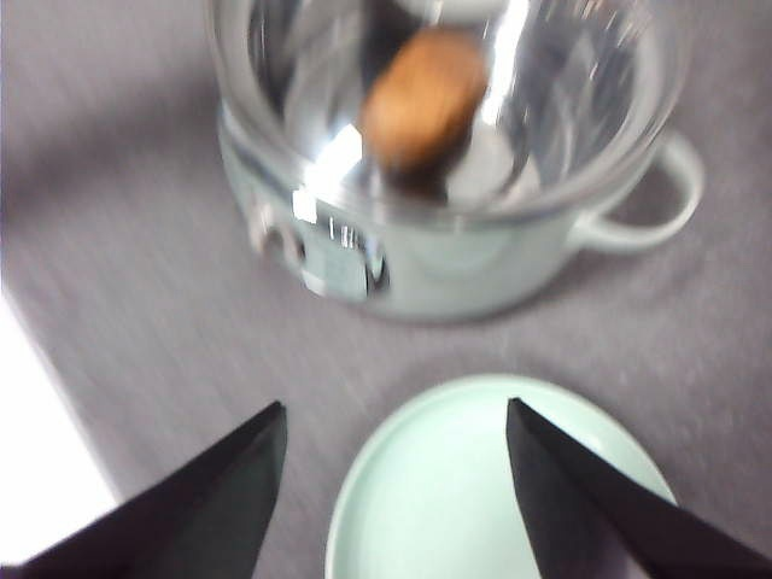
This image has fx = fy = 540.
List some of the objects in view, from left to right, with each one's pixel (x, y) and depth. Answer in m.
1. light green plate: [430, 495]; 0.322 m
2. brown potato: [430, 94]; 0.309 m

